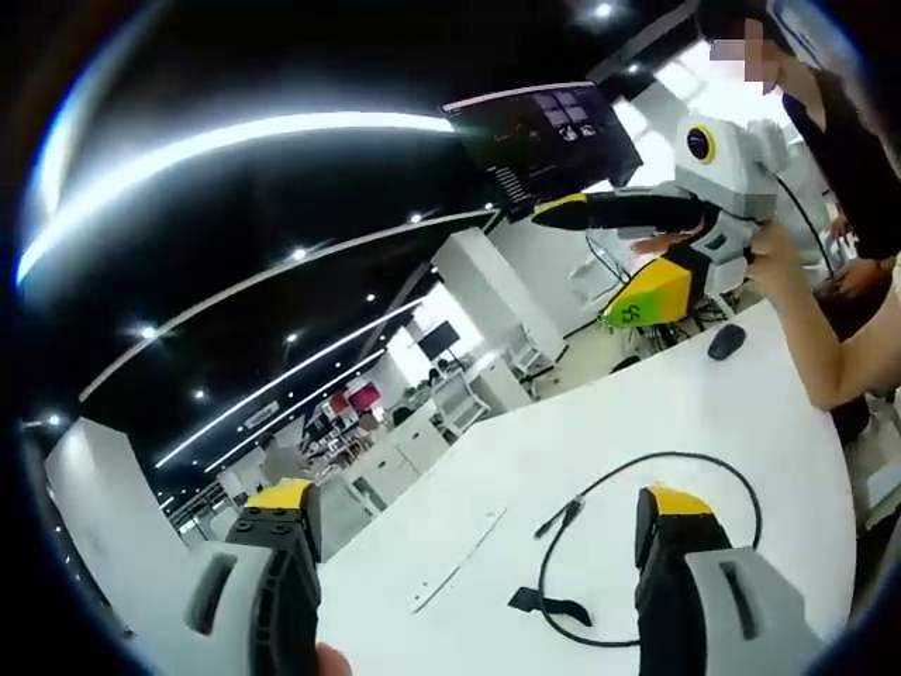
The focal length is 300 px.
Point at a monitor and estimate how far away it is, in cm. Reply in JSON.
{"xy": [442, 337], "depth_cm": 442.1}
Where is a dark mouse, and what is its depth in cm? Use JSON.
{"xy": [727, 341], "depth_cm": 45.1}
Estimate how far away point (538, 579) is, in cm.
32.5
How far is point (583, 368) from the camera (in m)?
3.47
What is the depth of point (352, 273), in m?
4.01
